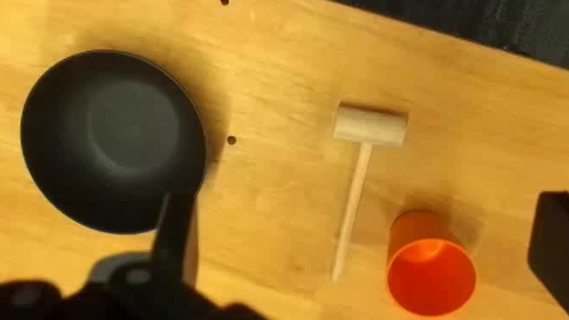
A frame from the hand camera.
To fit around the cup, the fingers should spread 80 mm.
